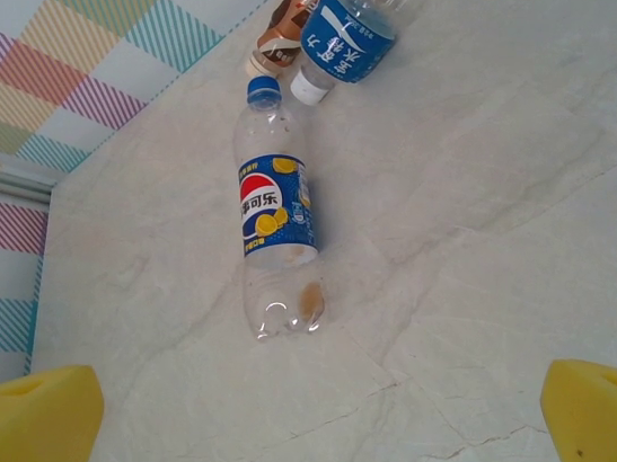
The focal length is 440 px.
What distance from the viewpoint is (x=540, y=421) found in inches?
9.44

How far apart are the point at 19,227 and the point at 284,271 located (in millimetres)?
691

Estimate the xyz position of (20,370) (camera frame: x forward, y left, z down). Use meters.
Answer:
(0.732, 0.472, 0.229)

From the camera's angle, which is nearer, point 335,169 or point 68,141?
point 335,169

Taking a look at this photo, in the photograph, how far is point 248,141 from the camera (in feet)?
1.20

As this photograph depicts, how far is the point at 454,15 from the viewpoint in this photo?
0.33 meters

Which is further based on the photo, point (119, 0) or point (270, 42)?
point (119, 0)

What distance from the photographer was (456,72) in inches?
12.54

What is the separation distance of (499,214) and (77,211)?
0.65 metres

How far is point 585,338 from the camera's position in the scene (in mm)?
234

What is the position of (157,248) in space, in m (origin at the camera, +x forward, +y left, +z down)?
(0.528, 0.179, 0.021)

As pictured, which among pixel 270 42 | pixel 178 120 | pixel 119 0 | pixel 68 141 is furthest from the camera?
pixel 68 141

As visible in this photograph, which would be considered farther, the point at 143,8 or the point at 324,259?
the point at 143,8

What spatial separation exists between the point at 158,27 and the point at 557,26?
0.45 meters

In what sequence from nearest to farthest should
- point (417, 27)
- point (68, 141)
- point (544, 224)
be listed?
point (544, 224) < point (417, 27) < point (68, 141)

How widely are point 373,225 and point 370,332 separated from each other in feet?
0.26

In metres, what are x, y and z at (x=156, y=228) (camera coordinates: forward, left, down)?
(0.539, 0.185, -0.004)

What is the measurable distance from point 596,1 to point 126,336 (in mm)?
542

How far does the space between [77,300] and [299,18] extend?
1.634 ft

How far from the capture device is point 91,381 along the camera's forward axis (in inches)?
3.65

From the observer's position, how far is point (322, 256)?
0.36 m

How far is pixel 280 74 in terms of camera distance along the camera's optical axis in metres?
0.45

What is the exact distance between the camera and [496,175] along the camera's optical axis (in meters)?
0.28
